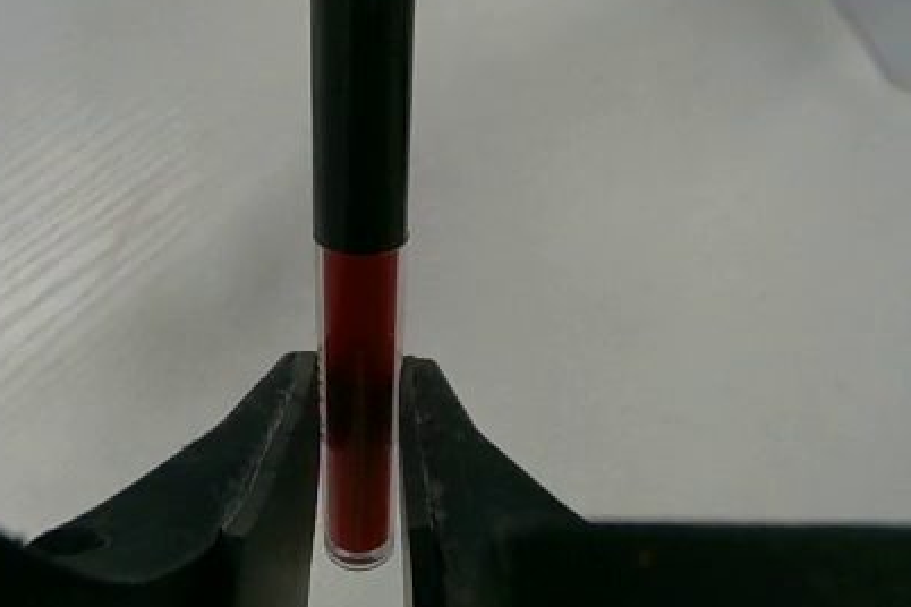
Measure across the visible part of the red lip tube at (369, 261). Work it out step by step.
Actual size ≈ 1.2 cm
Opposite edges: (318, 261), (402, 261)
Apparent size = 402 - 318 = 84 px
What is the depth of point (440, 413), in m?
0.114
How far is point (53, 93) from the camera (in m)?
0.275
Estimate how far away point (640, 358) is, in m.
0.327
